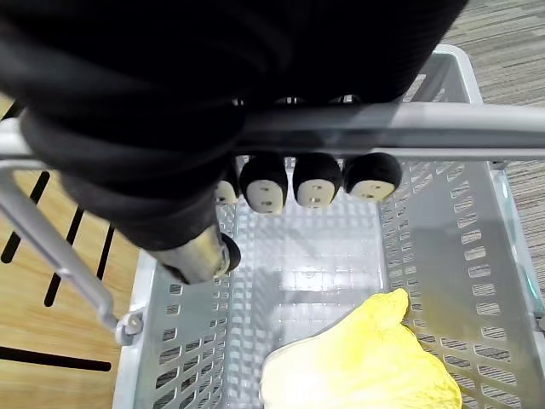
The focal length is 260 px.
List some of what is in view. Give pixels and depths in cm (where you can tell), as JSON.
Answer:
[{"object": "basket", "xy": [501, 255], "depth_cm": 17.0}, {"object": "yellow vegetable", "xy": [358, 365]}]

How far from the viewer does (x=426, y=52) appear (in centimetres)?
6.0

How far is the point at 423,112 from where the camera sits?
0.243 feet

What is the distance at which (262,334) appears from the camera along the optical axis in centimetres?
32.2

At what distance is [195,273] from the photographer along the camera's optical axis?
0.094 meters

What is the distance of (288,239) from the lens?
14.37 inches

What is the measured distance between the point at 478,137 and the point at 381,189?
0.100ft

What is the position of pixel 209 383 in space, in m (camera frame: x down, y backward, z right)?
(0.180, -0.271, -0.060)

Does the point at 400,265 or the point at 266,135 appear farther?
the point at 400,265

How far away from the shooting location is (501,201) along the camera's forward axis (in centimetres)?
17.3

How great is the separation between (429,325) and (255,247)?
0.714 ft

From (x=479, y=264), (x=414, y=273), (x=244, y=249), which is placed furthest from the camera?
(x=244, y=249)

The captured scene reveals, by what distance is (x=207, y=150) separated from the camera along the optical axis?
57 millimetres

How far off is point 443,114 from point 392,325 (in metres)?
0.251

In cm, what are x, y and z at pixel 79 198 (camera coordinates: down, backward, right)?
(-0.4, -6.0, -4.4)

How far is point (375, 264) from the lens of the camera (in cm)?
33.7

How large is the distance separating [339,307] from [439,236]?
150 mm

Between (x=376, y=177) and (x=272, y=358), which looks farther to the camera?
(x=272, y=358)
